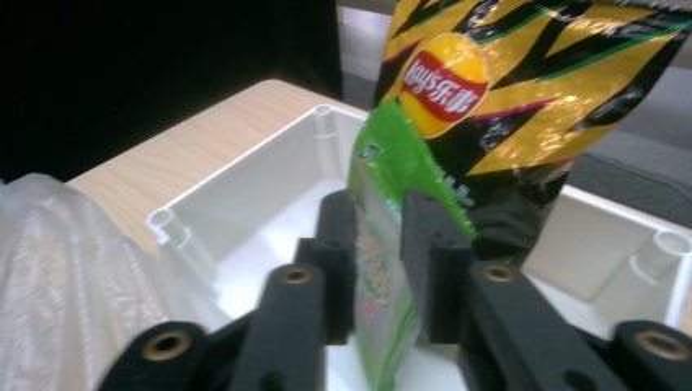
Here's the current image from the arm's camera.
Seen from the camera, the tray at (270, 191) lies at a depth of 334 mm.
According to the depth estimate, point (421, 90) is 198 mm from the camera.
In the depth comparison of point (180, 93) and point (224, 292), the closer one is point (224, 292).
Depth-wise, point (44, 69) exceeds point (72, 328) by 817 mm.
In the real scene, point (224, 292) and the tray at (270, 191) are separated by 98 mm, point to point.
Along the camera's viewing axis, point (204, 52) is 1240 mm out.
